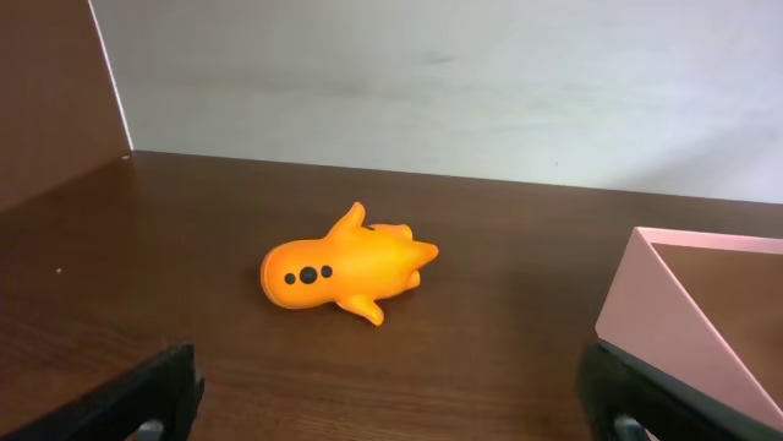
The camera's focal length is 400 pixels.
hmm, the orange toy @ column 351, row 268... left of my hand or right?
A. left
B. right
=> A
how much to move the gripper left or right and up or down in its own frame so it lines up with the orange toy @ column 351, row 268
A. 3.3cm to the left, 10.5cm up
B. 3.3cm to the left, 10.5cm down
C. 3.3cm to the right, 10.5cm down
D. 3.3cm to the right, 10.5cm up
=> B
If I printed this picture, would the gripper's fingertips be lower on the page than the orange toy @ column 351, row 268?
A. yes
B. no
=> A
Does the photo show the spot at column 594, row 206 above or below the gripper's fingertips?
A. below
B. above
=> B
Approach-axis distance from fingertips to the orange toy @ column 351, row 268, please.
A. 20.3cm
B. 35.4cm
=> A
